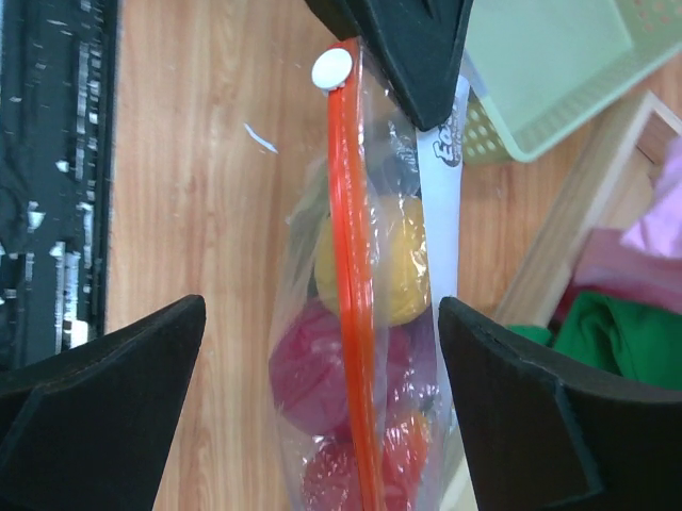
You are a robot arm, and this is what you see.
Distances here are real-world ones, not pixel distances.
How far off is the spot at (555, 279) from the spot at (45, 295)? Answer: 42.4 cm
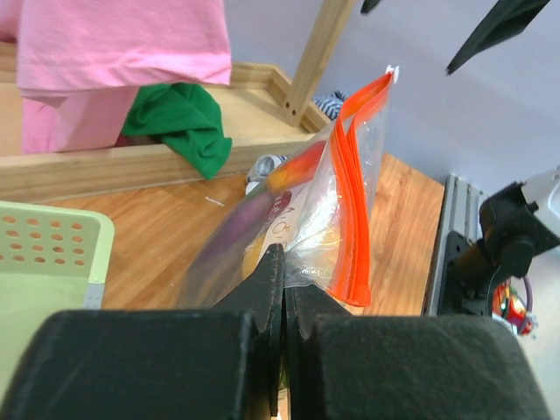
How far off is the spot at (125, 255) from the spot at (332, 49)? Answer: 42.9 cm
